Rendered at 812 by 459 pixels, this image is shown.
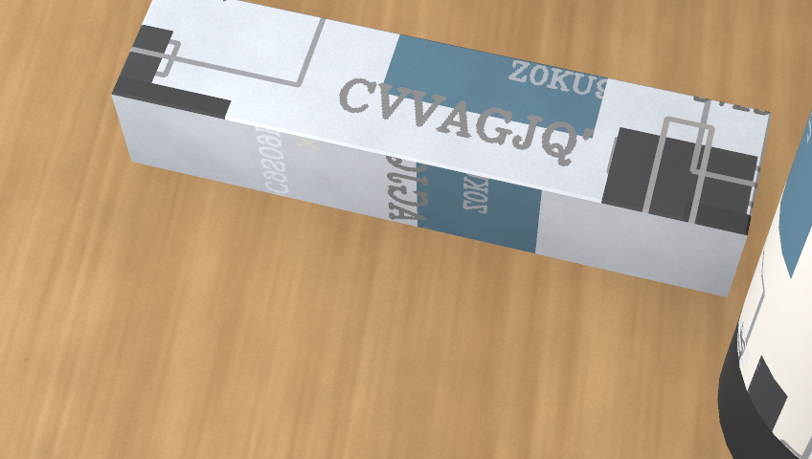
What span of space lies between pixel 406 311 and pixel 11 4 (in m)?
0.192

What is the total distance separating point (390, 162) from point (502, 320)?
0.064 m

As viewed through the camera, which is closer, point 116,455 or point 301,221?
point 116,455

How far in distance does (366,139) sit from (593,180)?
0.072m

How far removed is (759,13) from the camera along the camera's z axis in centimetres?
59.0

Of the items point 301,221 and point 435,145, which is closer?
point 435,145

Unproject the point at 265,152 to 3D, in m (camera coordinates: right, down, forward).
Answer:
(-0.045, -0.025, 0.533)

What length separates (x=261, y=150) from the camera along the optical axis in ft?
1.747

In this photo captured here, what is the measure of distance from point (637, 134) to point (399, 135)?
0.075 metres

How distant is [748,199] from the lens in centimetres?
50.3

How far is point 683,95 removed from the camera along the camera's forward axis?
1.715 ft

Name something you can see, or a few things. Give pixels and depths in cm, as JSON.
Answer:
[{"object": "box", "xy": [445, 139], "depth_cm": 51.6}]

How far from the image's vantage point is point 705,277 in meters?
0.526

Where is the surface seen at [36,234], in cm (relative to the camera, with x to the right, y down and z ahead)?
(-12.3, 0.2, 55.0)

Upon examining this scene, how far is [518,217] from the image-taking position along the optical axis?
0.525 meters

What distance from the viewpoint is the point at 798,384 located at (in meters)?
0.436

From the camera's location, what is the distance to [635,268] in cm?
53.2
